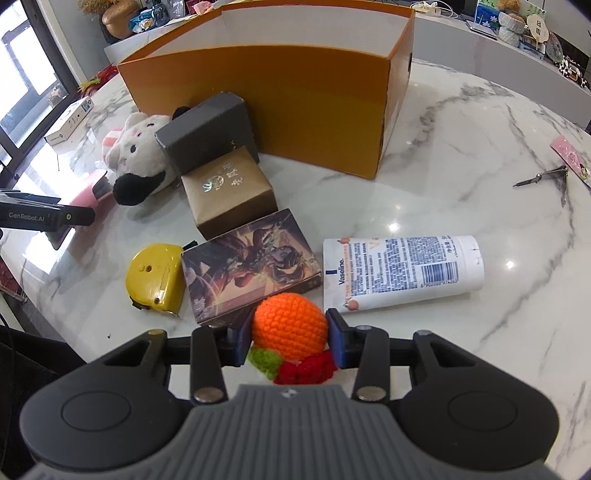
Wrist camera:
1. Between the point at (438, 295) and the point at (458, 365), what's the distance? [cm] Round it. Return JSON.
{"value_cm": 11}
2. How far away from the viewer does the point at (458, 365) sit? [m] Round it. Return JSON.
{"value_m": 0.07}
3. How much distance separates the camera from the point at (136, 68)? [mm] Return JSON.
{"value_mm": 213}
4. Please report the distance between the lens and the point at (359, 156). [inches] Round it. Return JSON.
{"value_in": 8}
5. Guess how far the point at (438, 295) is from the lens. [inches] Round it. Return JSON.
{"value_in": 6}
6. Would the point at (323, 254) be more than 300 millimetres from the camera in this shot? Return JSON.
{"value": false}
